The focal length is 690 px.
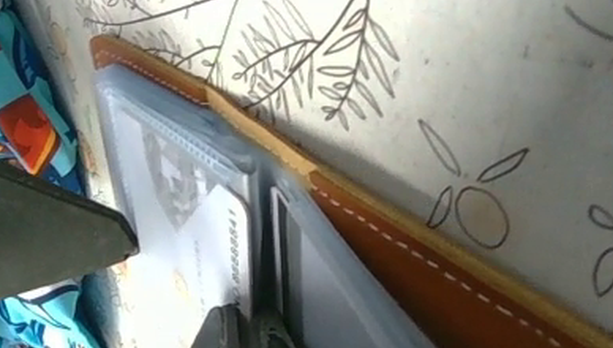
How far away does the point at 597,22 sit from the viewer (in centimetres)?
7.4

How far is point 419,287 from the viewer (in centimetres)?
10.7

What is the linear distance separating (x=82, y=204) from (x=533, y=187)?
126 millimetres

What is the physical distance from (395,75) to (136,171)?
0.307 ft

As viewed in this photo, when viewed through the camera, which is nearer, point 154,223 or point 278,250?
point 278,250

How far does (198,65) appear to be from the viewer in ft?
0.49

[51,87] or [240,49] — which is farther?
[51,87]

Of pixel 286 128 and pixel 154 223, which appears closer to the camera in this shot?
pixel 286 128

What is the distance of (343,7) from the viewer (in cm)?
10.6

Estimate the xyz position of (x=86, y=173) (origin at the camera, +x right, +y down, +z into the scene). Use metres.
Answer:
(-0.084, 0.000, 0.256)

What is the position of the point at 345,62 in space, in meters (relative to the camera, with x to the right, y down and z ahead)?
(0.006, -0.017, 0.110)

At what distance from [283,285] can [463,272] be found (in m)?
0.04

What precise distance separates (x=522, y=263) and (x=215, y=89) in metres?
0.08

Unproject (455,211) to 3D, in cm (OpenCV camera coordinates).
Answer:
(2.1, 0.6, 10.1)

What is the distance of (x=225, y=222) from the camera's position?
0.448 ft

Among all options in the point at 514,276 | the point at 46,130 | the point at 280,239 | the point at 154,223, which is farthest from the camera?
the point at 46,130

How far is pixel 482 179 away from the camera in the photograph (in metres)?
0.10

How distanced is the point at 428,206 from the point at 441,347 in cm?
2.2

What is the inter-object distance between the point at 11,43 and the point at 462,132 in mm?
195

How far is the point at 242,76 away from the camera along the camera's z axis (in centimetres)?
13.6

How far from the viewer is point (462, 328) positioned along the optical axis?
10.2 centimetres

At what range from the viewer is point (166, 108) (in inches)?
6.04

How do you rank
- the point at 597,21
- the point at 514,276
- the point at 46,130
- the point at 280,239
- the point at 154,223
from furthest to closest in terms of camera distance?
the point at 46,130
the point at 154,223
the point at 280,239
the point at 514,276
the point at 597,21
